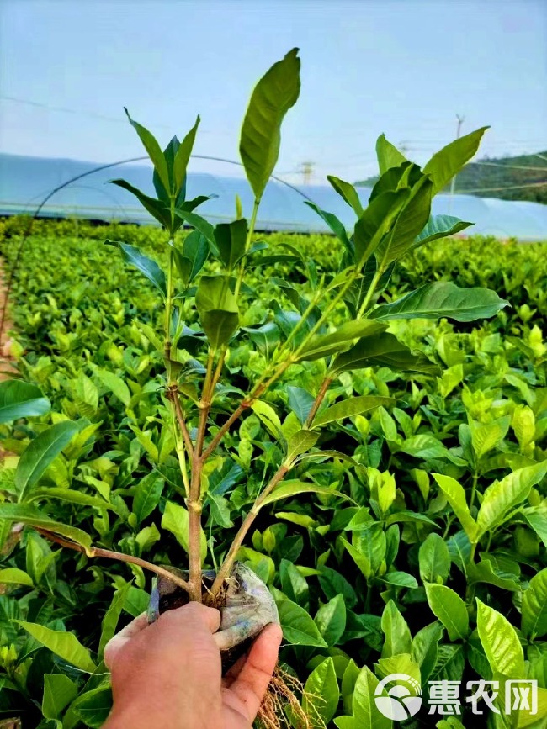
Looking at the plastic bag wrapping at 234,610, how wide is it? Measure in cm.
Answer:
7.8 centimeters.
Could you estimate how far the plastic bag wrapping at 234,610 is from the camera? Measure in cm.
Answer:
57.4 centimeters.
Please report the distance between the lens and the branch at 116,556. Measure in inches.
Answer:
21.1 inches.
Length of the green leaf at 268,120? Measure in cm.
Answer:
8.5 centimeters.
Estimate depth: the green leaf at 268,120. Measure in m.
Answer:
0.449 meters.
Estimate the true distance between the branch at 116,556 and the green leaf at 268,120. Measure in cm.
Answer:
29.1 centimeters.
